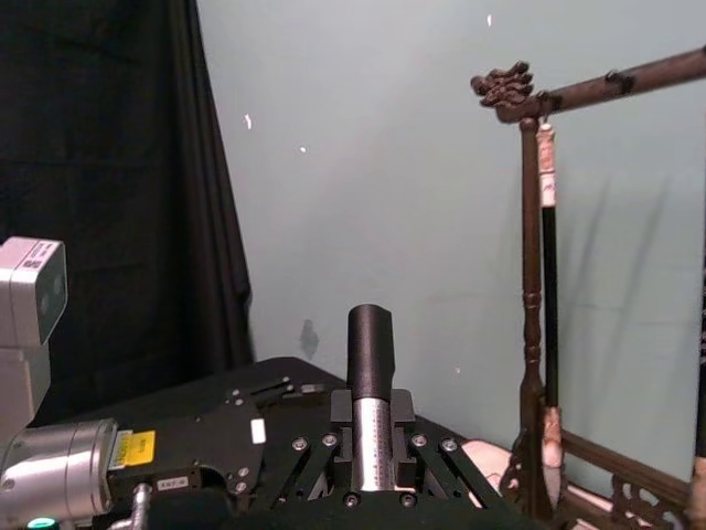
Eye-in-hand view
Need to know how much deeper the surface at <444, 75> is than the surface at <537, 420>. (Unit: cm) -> The surface at <444, 75> is farther from the camera than the surface at <537, 420> by 15.3 cm.
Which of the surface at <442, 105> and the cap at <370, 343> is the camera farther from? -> In this photo, of the surface at <442, 105> and the cap at <370, 343>, the more distant one is the surface at <442, 105>.
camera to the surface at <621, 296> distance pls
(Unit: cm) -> The depth of the surface at <621, 296> is 35.7 cm.
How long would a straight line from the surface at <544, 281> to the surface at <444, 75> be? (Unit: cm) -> The vector from the surface at <544, 281> to the surface at <444, 75> has a length of 27.9 cm.
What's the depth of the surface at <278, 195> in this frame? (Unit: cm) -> The camera is separated from the surface at <278, 195> by 76.4 cm.
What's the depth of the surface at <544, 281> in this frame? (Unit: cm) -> The distance between the lens and the surface at <544, 281> is 28.3 cm.
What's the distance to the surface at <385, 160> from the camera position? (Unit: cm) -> The surface at <385, 160> is at a depth of 54.9 cm.
